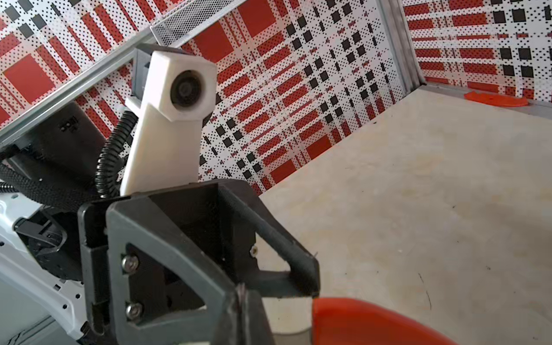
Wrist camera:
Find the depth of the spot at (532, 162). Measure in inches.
18.6 inches
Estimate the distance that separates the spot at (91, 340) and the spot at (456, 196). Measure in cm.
56.4 centimetres
